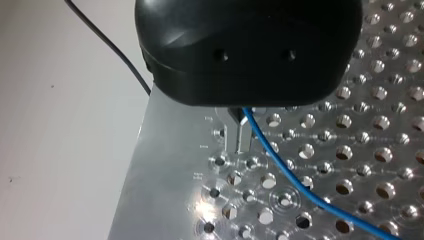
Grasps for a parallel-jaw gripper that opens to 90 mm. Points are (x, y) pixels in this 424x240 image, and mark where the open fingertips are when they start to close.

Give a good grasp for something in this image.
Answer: [[240, 160], [295, 154]]

